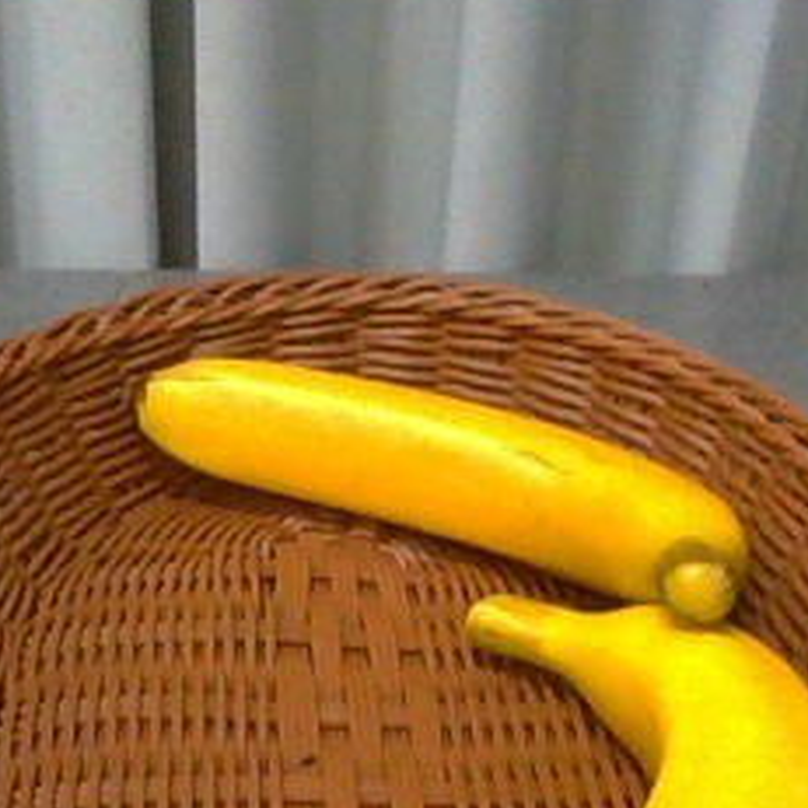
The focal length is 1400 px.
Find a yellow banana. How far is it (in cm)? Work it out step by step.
Pixel: (498, 480)
Edge pixels: (428, 529), (468, 398)
Size in the image = sqrt((468 - 428)^2 + (529 - 398)^2) = 137 px
True size ≈ 3.8 cm
Depth = focal length * true size / size in the image = 1400 * 3.8 / 137 = 38.8 cm
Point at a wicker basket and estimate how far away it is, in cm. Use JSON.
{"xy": [141, 760], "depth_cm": 32.5}
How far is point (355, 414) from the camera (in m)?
0.393
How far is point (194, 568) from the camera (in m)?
0.395
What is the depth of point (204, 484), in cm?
42.9
